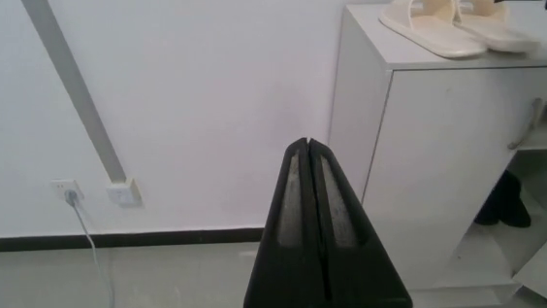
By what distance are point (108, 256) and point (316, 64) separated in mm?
739

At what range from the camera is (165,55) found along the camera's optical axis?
1.827 feet

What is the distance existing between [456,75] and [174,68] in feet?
1.473

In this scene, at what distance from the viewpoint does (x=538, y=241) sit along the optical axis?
60.5cm

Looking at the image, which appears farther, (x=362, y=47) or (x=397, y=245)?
(x=397, y=245)

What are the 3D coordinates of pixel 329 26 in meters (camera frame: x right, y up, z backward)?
(0.096, 0.217, -0.540)

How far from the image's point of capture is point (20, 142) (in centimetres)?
65.2

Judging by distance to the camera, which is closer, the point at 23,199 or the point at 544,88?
the point at 544,88

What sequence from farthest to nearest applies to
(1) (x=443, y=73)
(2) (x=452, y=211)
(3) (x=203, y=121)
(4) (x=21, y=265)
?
(4) (x=21, y=265)
(3) (x=203, y=121)
(2) (x=452, y=211)
(1) (x=443, y=73)

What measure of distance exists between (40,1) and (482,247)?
101.5 cm

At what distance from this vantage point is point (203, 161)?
0.703 metres

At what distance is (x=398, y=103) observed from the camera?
0.356m

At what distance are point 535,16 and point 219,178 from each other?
63.5cm

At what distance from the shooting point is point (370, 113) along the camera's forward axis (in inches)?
15.80

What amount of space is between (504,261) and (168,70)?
84.3 cm

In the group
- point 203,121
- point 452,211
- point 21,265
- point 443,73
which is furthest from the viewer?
point 21,265

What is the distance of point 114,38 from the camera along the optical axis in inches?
21.11

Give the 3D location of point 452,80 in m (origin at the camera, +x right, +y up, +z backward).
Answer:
(0.199, 0.082, -0.344)

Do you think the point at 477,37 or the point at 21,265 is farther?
the point at 21,265

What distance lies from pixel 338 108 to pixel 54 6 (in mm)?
492

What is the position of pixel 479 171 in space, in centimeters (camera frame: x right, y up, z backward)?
(29.7, -2.5, -44.1)

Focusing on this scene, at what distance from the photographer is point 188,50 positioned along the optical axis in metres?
0.553

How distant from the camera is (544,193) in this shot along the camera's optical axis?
60.4 cm
